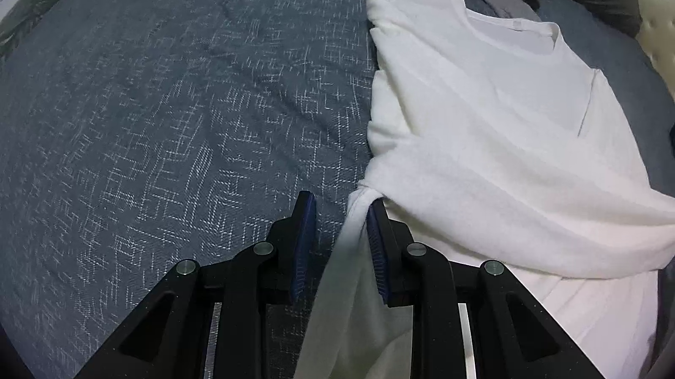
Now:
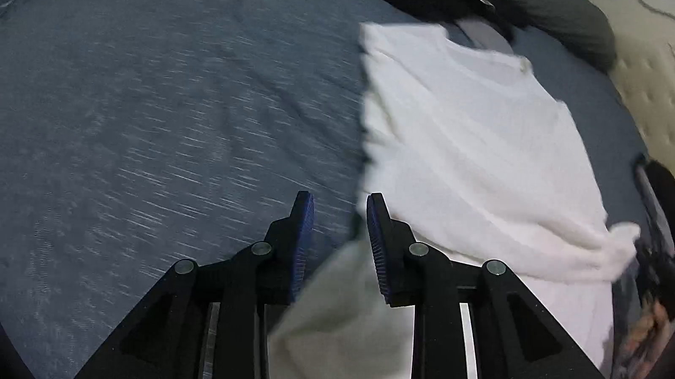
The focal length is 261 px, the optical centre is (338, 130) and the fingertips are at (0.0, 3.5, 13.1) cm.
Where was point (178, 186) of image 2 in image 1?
[158, 207]
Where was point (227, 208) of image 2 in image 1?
[208, 232]
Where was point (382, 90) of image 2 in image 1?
[396, 66]
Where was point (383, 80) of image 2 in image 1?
[396, 53]
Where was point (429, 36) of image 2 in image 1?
[446, 5]
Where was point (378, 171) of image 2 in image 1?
[388, 160]
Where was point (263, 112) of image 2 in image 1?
[251, 113]
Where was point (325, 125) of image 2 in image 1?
[325, 119]
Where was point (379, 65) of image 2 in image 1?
[390, 38]
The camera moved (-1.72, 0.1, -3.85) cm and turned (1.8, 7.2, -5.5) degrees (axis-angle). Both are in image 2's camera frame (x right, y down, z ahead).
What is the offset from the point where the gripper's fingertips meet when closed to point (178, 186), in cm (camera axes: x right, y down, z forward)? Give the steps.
Same point in image 1: (158, 207)
Lens distortion: too large to triangulate
Depth by eye: about 13.8 cm
Right of the camera: about -9.9 cm
Down from the camera: about 3.5 cm
From the fingertips = (right, down, depth) - fingertips = (-9.9, 3.5, 13.8) - (0.0, 3.5, 13.1) = (-9.9, 0.0, 0.7) cm
Would the fingertips close on that exact spot? no
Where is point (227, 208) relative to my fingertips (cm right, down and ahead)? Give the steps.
Same point in image 1: (208, 232)
Lens distortion: too large to triangulate
Depth by eye: about 14.1 cm
Right of the camera: about -6.7 cm
Down from the camera: about 4.7 cm
From the fingertips = (right, down, depth) - fingertips = (-6.7, 4.7, 14.1) - (0.0, 3.5, 13.1) = (-6.7, 1.2, 1.0) cm
Would the fingertips close on that exact spot? no
